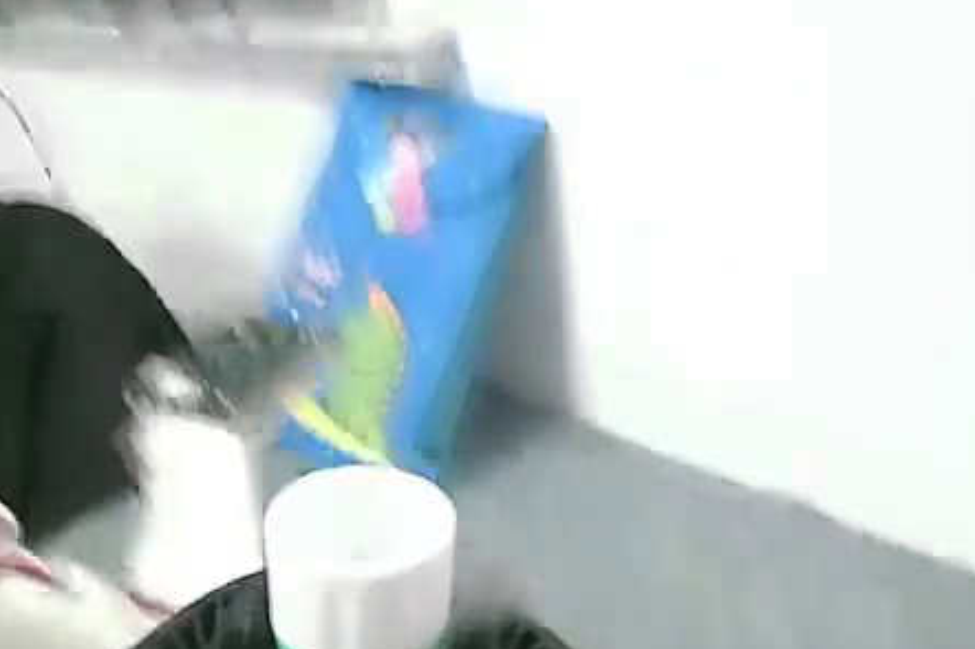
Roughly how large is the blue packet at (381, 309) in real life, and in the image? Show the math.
Physical span ≈ 23.7 cm
Endpoints: (342, 425), (454, 97)
Apparent span = sqrt((454 - 342)^2 + (425 - 97)^2) = 347 px
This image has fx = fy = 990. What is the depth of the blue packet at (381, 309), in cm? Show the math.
Distance = focal length * physical span / apparent span = 990 * 23.7 / 347 = 67.6 cm
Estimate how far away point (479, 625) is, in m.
0.122
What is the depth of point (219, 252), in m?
1.118
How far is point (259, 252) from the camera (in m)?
1.052
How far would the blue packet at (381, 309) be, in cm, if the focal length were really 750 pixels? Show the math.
Distance = focal length * physical span / apparent span = 750 * 23.7 / 347 = 51.2 cm
